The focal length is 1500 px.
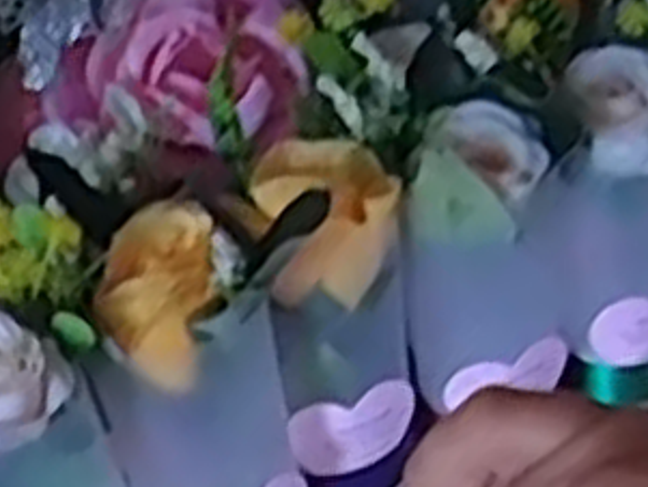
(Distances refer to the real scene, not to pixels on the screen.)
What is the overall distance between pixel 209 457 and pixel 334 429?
5.1 cm

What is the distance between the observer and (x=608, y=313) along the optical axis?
0.515 meters

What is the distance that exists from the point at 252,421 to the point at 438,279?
7.5 centimetres

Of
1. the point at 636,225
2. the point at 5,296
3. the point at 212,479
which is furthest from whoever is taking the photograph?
the point at 636,225

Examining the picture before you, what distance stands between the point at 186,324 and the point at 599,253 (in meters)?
0.158

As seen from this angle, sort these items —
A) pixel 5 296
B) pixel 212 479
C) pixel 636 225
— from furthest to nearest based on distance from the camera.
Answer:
pixel 636 225, pixel 212 479, pixel 5 296

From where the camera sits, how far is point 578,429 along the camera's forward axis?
244 millimetres

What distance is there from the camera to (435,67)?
0.483 m

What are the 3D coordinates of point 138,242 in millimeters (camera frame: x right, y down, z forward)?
(-54, 0, 440)

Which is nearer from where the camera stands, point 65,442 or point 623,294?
point 65,442

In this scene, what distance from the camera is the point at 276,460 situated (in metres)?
0.471

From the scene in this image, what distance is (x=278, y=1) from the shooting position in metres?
0.516

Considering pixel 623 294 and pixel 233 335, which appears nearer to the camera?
pixel 233 335

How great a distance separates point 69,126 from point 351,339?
0.112 meters

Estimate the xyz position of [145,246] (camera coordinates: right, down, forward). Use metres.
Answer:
(-0.052, 0.001, 0.441)

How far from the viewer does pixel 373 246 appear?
18.13 inches

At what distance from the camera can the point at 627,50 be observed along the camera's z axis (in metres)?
0.487

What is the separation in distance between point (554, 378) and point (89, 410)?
0.164 m

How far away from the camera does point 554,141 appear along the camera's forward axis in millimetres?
469

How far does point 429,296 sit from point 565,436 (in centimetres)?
24.3

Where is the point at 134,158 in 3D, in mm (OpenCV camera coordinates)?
(-58, -26, 468)

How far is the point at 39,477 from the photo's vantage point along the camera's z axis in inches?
16.63

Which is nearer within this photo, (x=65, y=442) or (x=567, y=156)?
(x=65, y=442)
